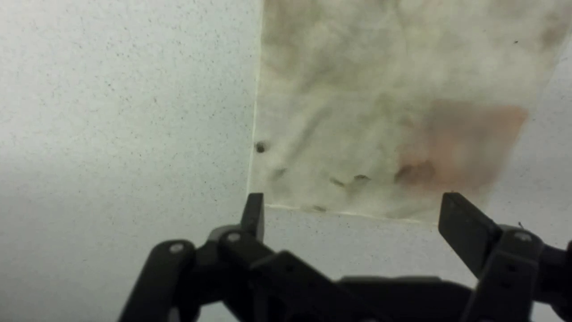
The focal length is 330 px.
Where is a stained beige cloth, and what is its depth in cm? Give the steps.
Pixel: (402, 82)
Endpoints: (256, 111), (529, 111)
Size in the image = 529 - 256 = 273 px
True size ≈ 28.6 cm
Depth = focal length · true size / size in the image = 330 · 28.6 / 273 = 34.6 cm
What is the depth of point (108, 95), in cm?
35.7
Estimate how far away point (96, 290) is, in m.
0.51
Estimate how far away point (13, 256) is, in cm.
48.3
